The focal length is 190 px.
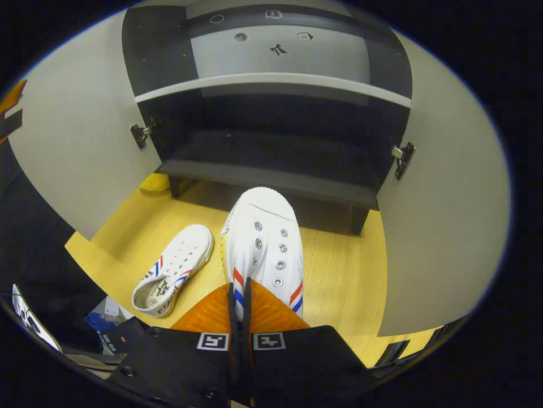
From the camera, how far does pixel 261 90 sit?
1.347 ft

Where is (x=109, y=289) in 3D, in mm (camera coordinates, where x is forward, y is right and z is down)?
(210, -312, 198)

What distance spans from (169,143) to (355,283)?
0.53m

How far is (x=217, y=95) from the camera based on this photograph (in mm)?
434

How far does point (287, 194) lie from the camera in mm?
440

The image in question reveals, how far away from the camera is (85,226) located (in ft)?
0.59

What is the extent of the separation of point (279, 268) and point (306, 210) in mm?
272

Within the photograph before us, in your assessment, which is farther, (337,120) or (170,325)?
(337,120)

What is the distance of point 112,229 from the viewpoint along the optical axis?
32.3 centimetres

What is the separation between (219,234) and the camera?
0.34 m

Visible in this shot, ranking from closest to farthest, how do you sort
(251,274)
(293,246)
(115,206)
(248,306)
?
1. (248,306)
2. (251,274)
3. (293,246)
4. (115,206)

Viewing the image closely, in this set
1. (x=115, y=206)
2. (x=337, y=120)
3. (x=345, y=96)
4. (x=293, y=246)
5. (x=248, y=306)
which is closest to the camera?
(x=248, y=306)

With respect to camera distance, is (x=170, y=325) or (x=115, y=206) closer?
(x=170, y=325)

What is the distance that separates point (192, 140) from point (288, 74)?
0.36 m

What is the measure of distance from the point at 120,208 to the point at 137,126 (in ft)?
0.94

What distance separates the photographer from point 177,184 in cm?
40.2

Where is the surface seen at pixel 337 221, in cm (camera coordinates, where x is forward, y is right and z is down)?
(38.7, 15.1, 4.2)

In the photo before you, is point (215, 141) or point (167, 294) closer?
point (167, 294)

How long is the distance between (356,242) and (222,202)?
32.1 cm

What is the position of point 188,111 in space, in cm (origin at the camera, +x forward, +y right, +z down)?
(40.2, -21.5, -29.3)

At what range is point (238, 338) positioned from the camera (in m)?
0.07

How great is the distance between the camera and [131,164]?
0.867 feet

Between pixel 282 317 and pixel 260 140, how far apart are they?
42.1cm
